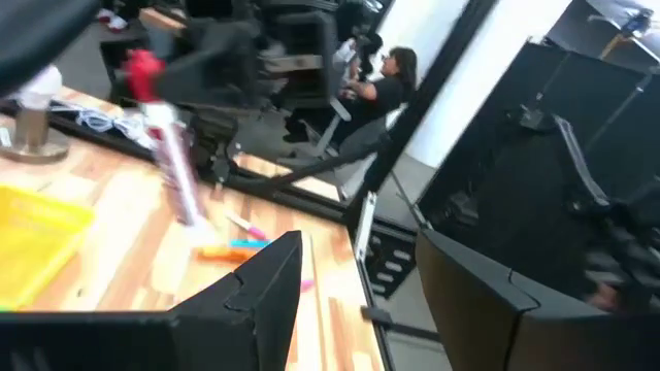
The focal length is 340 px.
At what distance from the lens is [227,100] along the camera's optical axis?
0.749ft

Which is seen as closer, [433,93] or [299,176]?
[433,93]

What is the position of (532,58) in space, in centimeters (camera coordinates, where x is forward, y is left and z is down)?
(244.8, -148.4, -96.6)

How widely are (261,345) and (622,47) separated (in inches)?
175.50

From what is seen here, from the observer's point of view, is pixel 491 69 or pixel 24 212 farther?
pixel 491 69

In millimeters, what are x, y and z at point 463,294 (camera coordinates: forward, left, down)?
(77, -30, 24)

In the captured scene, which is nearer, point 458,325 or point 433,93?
point 458,325

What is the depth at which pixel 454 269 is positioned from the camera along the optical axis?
3.17 inches

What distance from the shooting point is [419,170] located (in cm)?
383.2

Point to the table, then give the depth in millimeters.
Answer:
(332,272), 638 millimeters

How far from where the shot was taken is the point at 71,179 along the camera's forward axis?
53.1cm

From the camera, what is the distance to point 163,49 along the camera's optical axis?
22.6cm

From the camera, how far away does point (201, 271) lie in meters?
0.499

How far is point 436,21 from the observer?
3.931m

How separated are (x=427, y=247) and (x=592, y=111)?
248.3 centimetres

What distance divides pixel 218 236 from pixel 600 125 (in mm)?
2270

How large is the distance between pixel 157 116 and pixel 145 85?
1.9cm

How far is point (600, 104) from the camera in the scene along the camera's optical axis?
1955mm
